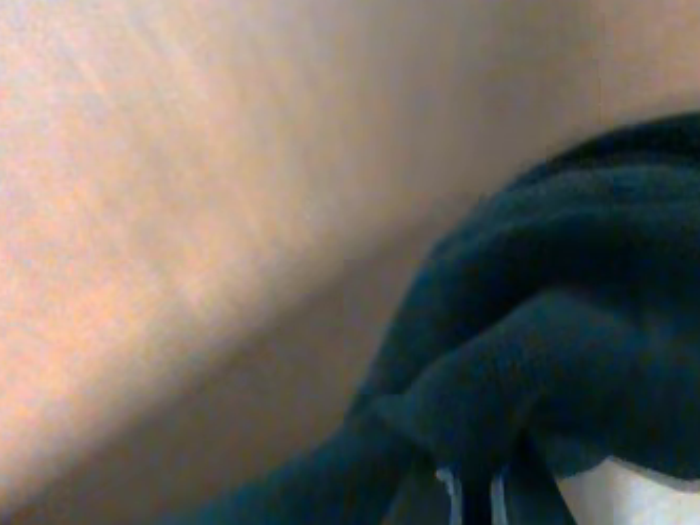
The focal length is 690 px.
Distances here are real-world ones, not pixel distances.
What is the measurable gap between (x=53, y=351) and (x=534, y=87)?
0.163 meters

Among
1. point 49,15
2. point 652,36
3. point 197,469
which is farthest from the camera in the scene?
point 49,15

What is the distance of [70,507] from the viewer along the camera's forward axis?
0.716 feet

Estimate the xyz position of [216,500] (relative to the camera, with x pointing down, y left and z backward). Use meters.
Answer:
(0.067, 0.036, -0.205)

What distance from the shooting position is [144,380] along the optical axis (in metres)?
0.215

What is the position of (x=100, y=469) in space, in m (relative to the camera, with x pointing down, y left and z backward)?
(0.060, 0.071, -0.216)

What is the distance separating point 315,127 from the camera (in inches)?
8.07

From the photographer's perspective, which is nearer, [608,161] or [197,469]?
[608,161]

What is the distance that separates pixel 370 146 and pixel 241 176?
40mm

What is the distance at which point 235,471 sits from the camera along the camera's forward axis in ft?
0.668

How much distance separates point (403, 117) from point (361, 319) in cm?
5.9

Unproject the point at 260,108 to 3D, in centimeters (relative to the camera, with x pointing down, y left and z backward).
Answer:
(-4.6, 2.6, -21.1)

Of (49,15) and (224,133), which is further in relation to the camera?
(49,15)

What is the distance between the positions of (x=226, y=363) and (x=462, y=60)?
11.1 cm

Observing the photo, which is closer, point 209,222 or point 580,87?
point 580,87

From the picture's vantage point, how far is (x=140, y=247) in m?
0.219

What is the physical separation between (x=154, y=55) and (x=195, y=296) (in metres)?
0.076

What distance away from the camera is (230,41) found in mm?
216

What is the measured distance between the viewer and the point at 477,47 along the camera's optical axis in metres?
0.192

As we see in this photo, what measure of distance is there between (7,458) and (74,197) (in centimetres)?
8.0

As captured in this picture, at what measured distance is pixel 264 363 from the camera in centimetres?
20.4

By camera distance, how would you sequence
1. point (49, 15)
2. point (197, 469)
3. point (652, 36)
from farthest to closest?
point (49, 15), point (197, 469), point (652, 36)

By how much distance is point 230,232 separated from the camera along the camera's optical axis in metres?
0.210
